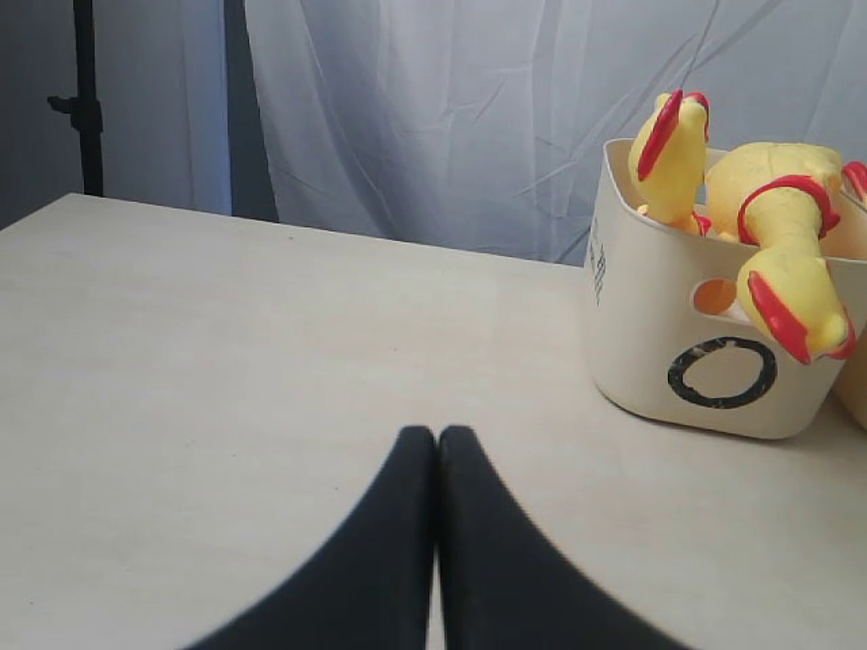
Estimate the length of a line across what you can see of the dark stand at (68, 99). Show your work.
Physical size ≈ 5.6 cm
Opposite edges: (48, 101), (96, 97)
Size in the image = √((96 − 48)² + (101 − 97)²) = 48 px
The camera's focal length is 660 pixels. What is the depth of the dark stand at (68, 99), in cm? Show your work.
Depth = focal length × physical size / size in the image = 660 × 5.6 / 48 = 77.0 cm
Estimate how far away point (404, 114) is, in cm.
82.2
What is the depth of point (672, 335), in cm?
43.0
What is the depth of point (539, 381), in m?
0.50
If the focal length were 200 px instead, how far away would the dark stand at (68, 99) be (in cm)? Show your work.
Depth = focal length × physical size / size in the image = 200 × 5.6 / 48 = 23.3 cm
